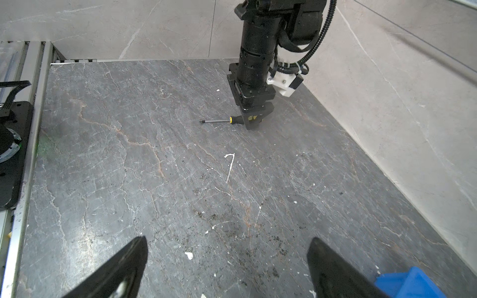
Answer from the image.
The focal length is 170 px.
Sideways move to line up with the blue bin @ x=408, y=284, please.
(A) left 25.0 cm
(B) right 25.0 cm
B
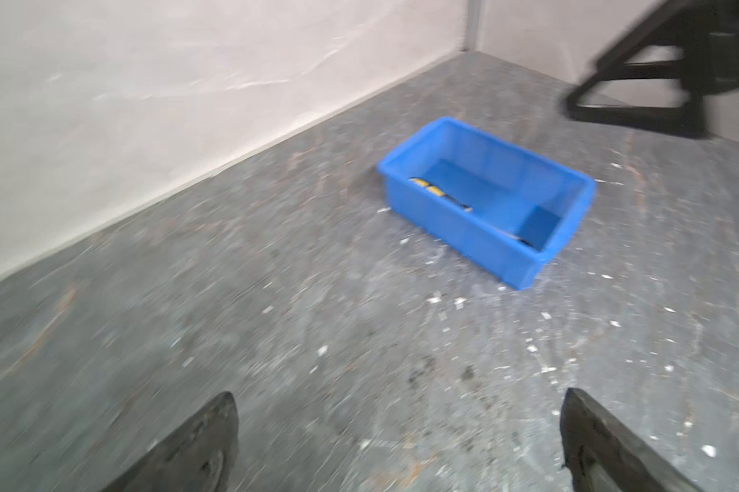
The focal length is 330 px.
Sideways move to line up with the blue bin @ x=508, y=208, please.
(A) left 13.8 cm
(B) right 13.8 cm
B
